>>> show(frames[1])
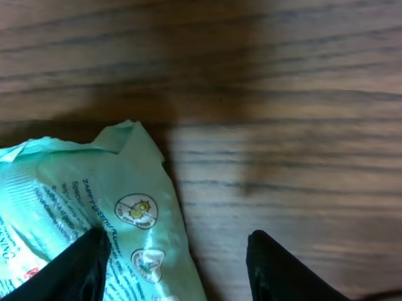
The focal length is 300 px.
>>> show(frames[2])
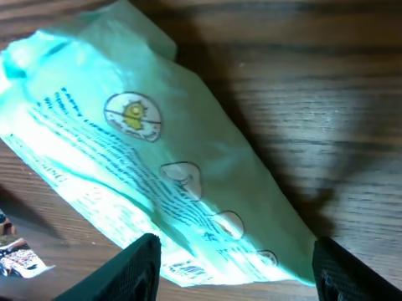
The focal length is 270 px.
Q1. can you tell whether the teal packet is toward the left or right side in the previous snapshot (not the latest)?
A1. left

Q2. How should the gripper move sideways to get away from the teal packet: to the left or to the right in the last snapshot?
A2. right

